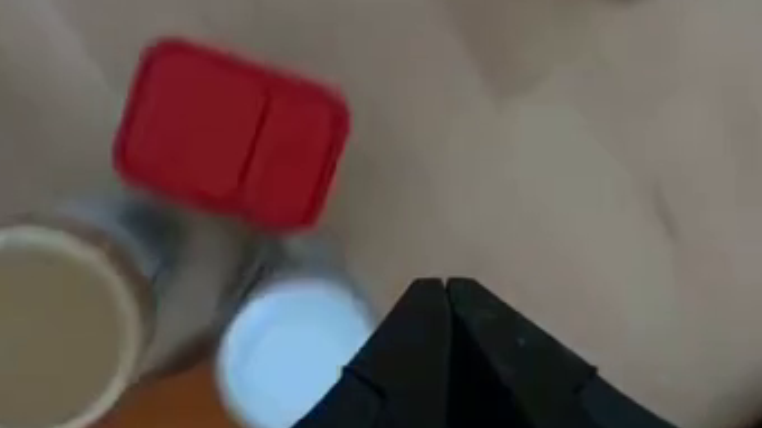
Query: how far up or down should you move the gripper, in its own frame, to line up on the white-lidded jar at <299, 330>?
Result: down 5 centimetres
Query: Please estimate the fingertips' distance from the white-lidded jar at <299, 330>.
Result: 10 centimetres
